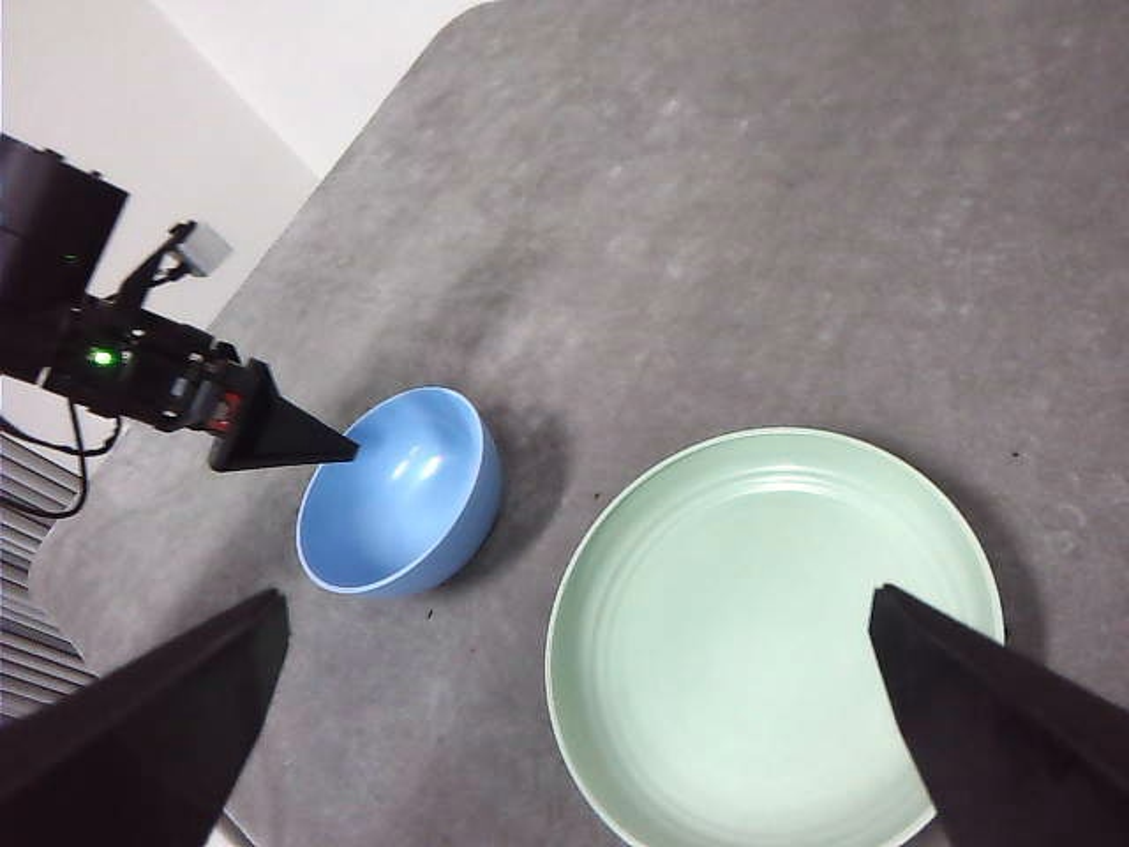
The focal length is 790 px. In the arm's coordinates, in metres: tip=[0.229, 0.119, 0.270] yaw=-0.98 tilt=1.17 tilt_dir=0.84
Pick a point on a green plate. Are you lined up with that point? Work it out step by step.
Green plate: pixel (718, 706)
Going straight down, the gripper lands: below the image
Offset right in the image ≈ -0.063 m
Offset up in the image ≈ 0.081 m
Image right, in the arm's axes = (cos(yaw), sin(yaw)) = (cos(-0.98), sin(-0.98)) = (0.557, -0.830)
Image up, in the arm's axes = (-sin(yaw), cos(yaw)) = (0.830, 0.557)
Move = offset right × image right + offset up × image up = -0.063 × (0.557, -0.830) + 0.081 × (0.830, 0.557) = (0.032, 0.097) m
Goal = tip + move = (0.229, 0.119) + (0.032, 0.097) = (0.261, 0.216) m
Distance to move = √(0.032² + 0.097²) = 0.102 m
Lined up (within 0.02 m)? 0.102 ≥ 0.02, so no
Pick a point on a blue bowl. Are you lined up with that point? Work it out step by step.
Blue bowl: pixel (394, 519)
Going straight down, the gripper lands: below the image
Offset right in the image ≈ -0.259 m
Offset up in the image ≈ 0.233 m
Image right, in the arm's axes = (cos(yaw), sin(yaw)) = (cos(-0.98), sin(-0.98)) = (0.557, -0.830)
Image up, in the arm's axes = (-sin(yaw), cos(yaw)) = (0.830, 0.557)
Move = offset right × image right + offset up × image up = -0.259 × (0.557, -0.830) + 0.233 × (0.830, 0.557) = (0.049, 0.345) m
Goal = tip + move = (0.229, 0.119) + (0.049, 0.345) = (0.278, 0.464) m
Distance to move = √(0.049² + 0.345²) = 0.348 m
Lined up (within 0.02 m)? 0.348 ≥ 0.02, so no
